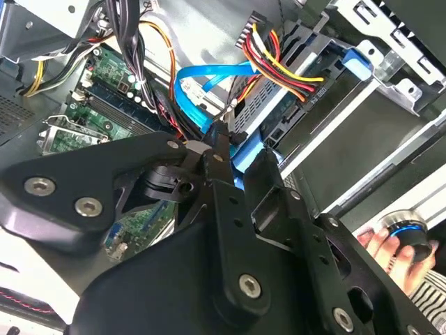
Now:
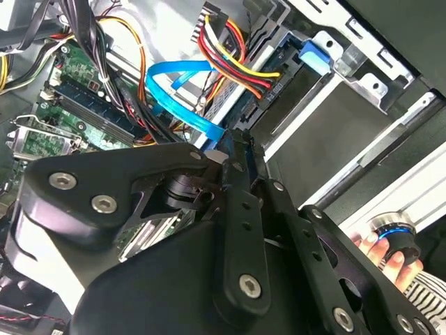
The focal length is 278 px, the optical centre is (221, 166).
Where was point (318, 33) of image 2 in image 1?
[362, 42]
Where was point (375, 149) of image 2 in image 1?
[408, 148]
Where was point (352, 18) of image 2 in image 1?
[397, 29]
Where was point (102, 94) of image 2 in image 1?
[131, 95]
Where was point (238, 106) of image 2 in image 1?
[278, 108]
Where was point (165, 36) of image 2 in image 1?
[193, 40]
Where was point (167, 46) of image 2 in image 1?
[195, 50]
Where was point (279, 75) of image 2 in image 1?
[323, 79]
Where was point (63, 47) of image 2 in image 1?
[95, 50]
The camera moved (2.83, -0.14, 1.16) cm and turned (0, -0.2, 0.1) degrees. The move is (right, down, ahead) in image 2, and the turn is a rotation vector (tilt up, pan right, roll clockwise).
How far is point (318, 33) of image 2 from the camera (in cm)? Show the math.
Same point in image 1: (362, 42)
Lens distortion: small
Corrected for the turn = (362, 42) rotated by (0, 0.2, -0.1) degrees = (363, 42)
Parallax in x = 363 - 318 = 45 px
Pixels from centre = 363 - 221 = 142 px
Depth = (focal length * move right - pixels from centre * move ahead) / parallax = (278 * 2.83 - 142 * 1.16) / 45 = (786.74 - 164.72) / 45 = 622.02 / 45 = 13.8 cm
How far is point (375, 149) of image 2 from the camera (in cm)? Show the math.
Same point in image 1: (408, 148)
Lens distortion: small
Corrected for the turn = (408, 148) rotated by (0, 0.2, -0.1) degrees = (409, 148)
Parallax in x = 409 - 375 = 34 px
Pixels from centre = 409 - 221 = 188 px
Depth = (focal length * move right - pixels from centre * move ahead) / parallax = (278 * 2.83 - 188 * 1.16) / 34 = (786.74 - 218.08) / 34 = 568.66 / 34 = 16.7 cm
